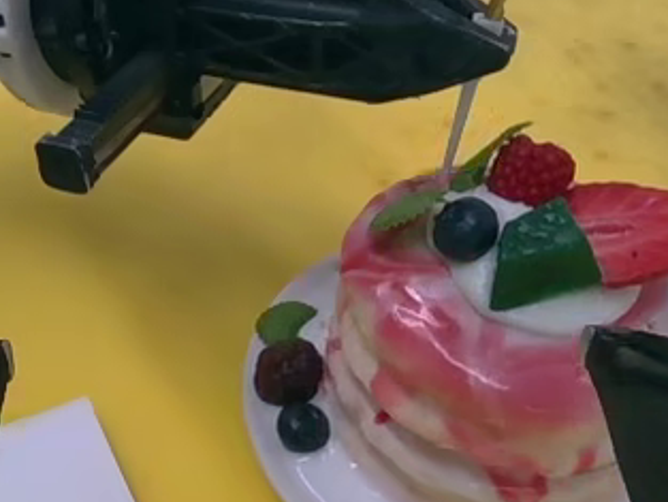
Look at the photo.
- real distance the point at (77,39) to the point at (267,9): 0.05 m.
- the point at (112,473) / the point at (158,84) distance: 0.10 m.
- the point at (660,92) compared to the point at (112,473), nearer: The point at (112,473).
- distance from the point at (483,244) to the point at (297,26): 0.06 m.
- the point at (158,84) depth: 0.20 m.
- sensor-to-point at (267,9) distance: 0.19 m.
